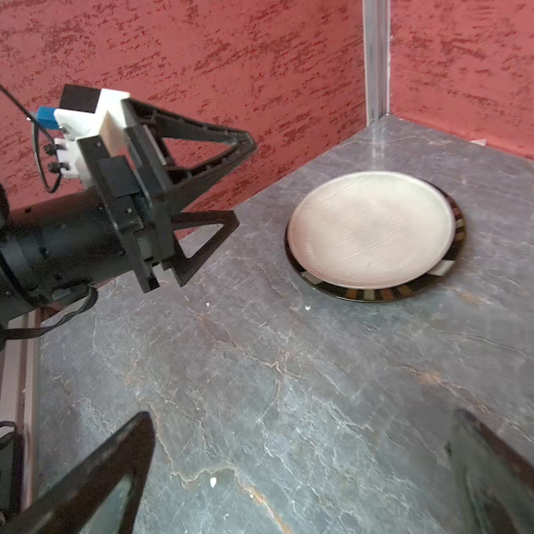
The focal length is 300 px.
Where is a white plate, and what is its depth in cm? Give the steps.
Location: (370, 232)
Edges: (287, 230), (454, 230)
Apparent size = 454 - 287 = 167 px
Real size ~ 20.1 cm
Depth = focal length * real size / apparent size = 300 * 20.1 / 167 = 36.1 cm
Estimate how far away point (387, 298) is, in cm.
31.3
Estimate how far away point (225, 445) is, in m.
0.280
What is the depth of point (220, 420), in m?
0.295
